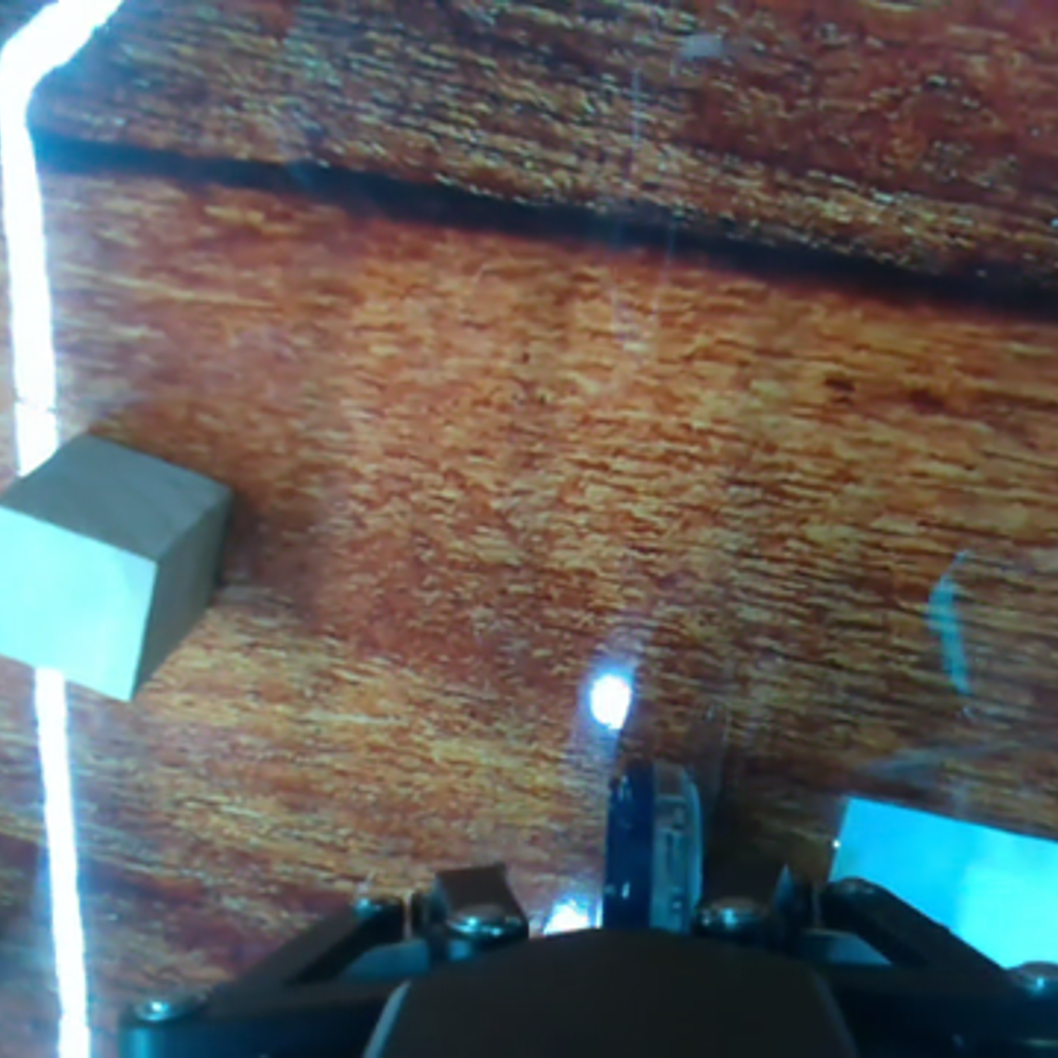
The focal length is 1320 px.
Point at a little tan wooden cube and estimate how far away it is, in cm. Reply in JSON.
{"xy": [104, 539], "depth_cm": 22.2}
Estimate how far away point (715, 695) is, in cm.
25.3
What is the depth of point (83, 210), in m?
0.229
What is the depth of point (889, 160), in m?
0.208
